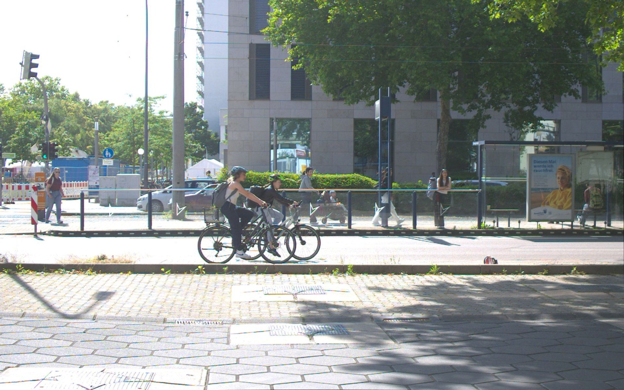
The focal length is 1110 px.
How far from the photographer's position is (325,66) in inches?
2187

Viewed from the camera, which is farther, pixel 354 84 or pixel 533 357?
pixel 354 84

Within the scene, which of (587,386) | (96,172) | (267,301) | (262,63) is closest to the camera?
(587,386)

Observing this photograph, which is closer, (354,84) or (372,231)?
(372,231)

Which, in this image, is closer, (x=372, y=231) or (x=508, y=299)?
(x=508, y=299)

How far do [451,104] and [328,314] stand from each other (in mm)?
43188

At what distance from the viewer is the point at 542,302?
13.5 metres

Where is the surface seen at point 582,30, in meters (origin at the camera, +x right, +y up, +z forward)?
(12.73, 7.45, 52.11)

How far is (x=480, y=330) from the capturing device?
1139 centimetres

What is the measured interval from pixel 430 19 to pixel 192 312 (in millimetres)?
39358

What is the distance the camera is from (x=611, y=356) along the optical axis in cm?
977

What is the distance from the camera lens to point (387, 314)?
12.5 m

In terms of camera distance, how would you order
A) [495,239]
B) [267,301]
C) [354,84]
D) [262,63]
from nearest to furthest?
[267,301], [495,239], [354,84], [262,63]

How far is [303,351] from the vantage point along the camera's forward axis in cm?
1006

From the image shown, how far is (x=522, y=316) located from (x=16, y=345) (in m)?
5.60

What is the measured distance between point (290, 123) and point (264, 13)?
6.66 m

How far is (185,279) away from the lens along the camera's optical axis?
15.3m

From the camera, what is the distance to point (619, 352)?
10.0 m

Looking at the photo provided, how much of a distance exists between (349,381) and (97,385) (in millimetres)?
1930

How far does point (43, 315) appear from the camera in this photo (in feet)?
39.1

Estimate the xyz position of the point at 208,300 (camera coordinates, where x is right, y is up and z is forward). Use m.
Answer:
(-1.23, -1.32, 13.51)

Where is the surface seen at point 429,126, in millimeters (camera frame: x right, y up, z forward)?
(7179, 3841, 66682)

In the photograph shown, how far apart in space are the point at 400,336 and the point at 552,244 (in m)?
17.4
